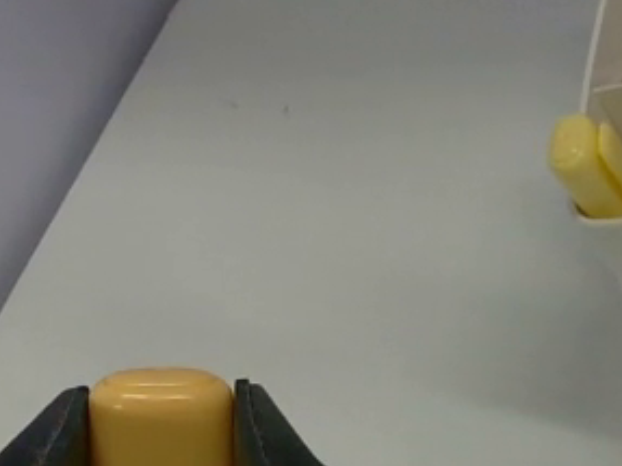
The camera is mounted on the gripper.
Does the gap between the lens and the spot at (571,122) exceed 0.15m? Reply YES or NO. YES
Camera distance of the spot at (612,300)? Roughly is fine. roughly 0.42m
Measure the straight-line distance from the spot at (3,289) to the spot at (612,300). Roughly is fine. roughly 0.46m
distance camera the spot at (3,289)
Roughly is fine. roughly 0.67m
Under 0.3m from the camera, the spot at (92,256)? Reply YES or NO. NO
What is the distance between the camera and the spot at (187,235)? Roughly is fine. roughly 0.59m
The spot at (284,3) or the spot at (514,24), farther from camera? the spot at (284,3)
